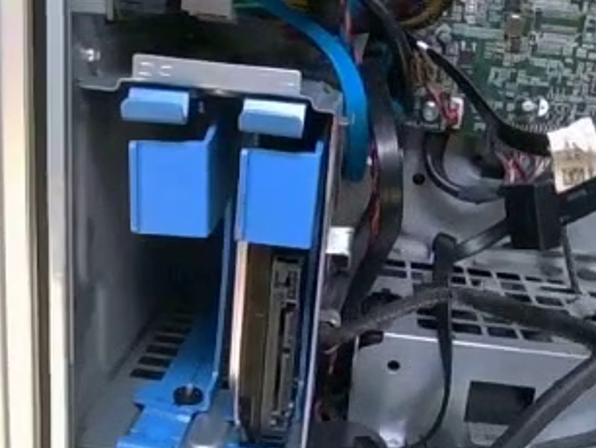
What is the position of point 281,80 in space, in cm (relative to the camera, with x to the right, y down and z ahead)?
(-0.4, -3.6, 19.7)

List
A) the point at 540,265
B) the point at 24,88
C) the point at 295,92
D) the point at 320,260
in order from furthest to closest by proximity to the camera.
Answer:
the point at 24,88 > the point at 540,265 > the point at 320,260 > the point at 295,92

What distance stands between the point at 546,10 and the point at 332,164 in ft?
0.53

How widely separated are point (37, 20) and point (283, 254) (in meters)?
0.09

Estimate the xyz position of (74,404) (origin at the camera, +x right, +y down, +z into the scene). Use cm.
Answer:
(-6.5, 5.3, 22.5)

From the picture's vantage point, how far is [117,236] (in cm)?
25.5

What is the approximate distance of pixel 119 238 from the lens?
0.26m

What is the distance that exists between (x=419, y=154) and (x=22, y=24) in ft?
0.63

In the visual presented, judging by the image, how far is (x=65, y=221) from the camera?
0.20m

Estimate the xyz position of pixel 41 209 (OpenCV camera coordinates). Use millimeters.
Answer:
(-66, -4, 201)

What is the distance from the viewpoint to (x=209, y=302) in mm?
347

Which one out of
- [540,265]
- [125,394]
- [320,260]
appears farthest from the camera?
[540,265]

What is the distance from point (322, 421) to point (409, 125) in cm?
13.9

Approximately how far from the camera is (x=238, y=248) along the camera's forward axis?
221 mm

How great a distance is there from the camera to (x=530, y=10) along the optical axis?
31.4cm

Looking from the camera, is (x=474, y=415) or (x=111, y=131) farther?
(x=474, y=415)

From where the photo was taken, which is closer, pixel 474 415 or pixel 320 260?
pixel 320 260

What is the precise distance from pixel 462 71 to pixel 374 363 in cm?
13.0

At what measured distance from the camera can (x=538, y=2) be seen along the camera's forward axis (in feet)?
1.03

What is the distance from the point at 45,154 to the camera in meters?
0.20

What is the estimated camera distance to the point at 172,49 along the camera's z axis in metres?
0.25

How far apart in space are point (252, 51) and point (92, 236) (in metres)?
0.08

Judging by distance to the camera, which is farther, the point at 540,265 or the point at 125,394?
the point at 540,265
